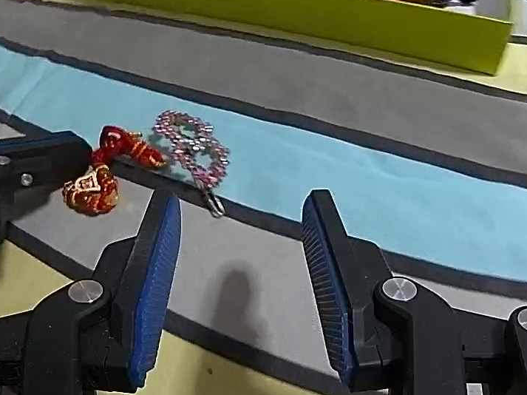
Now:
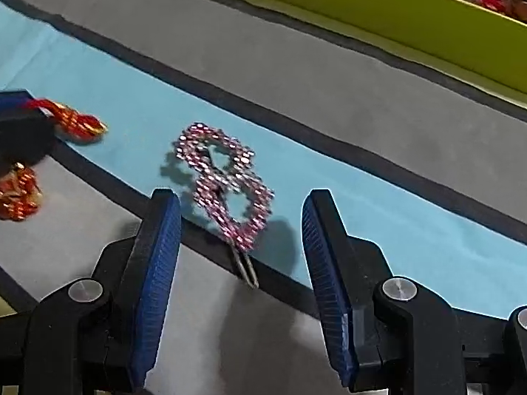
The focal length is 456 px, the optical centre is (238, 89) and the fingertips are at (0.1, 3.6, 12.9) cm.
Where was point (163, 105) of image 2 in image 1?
[142, 103]
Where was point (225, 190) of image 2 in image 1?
[193, 150]
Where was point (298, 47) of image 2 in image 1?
[240, 51]
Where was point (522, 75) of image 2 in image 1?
[422, 46]
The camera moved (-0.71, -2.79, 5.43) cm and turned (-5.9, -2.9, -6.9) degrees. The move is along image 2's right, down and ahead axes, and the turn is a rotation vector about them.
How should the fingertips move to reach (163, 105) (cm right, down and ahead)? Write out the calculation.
Match in image 1: (142, 103)
Lens distortion: small
With the camera's turn undone = (142, 103) rotated by (5.9, 2.9, 6.9) degrees = (167, 46)
Parallax in y = 46 - 105 = -59 px
Pixels from centre = 46 - 89 = -43 px
Depth = (focal length · move down - pixels from centre · move ahead) / parallax = (456 · (-2.79) - (-43) · 5.43) / (-59) = (-1272.24 - (-233.49)) / (-59) = -1038.75 / (-59) = 17.6 cm
Right of the camera = (x - centre x) · depth / focal length = (163 - 238) · 17.6 / 456 = -2.9 cm
Down from the camera = (y - centre y) · depth / focal length = (105 - 89) · 17.6 / 456 = 0.6 cm
Offset = (right, down, depth) - fingertips = (-2.9, 0.6, 17.6) - (0.1, 3.6, 12.9) = (-3.0, -3.0, 4.7) cm
If I closed now, would that point be between the fingertips? no
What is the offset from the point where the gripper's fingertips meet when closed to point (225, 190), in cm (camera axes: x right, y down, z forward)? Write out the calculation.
Match in image 1: (193, 150)
Lens distortion: small
With the camera's turn undone = (193, 150) rotated by (5.9, 2.9, 6.9) degrees = (212, 98)
Parallax in y = 98 - 190 = -92 px
Pixels from centre = 98 - 89 = 9 px
Depth = (focal length · move down - pixels from centre · move ahead) / parallax = (456 · (-2.79) - 9 · 5.43) / (-92) = (-1272.24 - 48.87) / (-92) = -1321.11 / (-92) = 14.4 cm
Right of the camera = (x - centre x) · depth / focal length = (225 - 238) · 14.4 / 456 = -0.4 cm
Down from the camera = (y - centre y) · depth / focal length = (190 - 89) · 14.4 / 456 = 3.2 cm
Offset = (right, down, depth) - fingertips = (-0.4, 3.2, 14.4) - (0.1, 3.6, 12.9) = (-0.5, -0.4, 1.5) cm
If I closed now, would that point be between the fingertips? maybe
